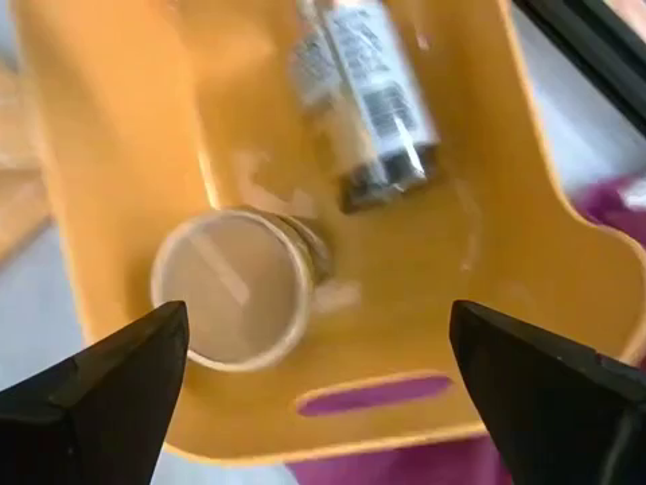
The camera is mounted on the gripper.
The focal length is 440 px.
What depth would a depth sensor at the camera report for the tan cylinder?
Answer:
Depth: 6.0 in.
Can you estimate how far the small labelled jar at [365, 92] is from the tan cylinder at [236, 306]?
Answer:
Just about 4.3 in.
Need depth of the small labelled jar from the camera.
Answer:
That's 7.5 in.
